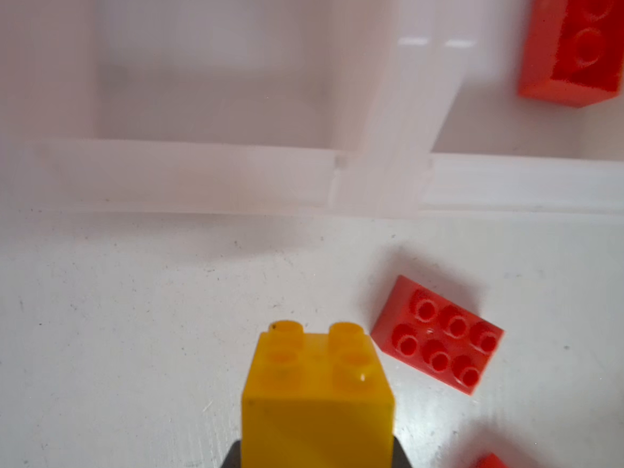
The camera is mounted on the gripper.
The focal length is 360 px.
1. Which is closest to the camera between the white bins at [534, 184] and the yellow brick at [315, 445]?
1: the white bins 2: the yellow brick
2
2. Give the depth of point [407, 300] relative to the camera.
1: 51.6 cm 2: 28.4 cm 3: 15.6 cm
3
3. In terms of distance to the camera, which is greater: point [526, 197] or point [263, 365]?
1: point [526, 197] 2: point [263, 365]
1
4. what is distance of point [91, 231] to the camera
1: 8.8 cm 2: 15.3 cm 3: 5.1 cm
2
5. Tell me the distance between the camera and point [337, 305].
1: 10.8 cm 2: 16.9 cm
2
6. How distant is the white bins at [534, 184] from the yellow brick at [315, 445]?
1: 22.2 cm 2: 3.0 cm 3: 11.3 cm 4: 5.8 cm
3
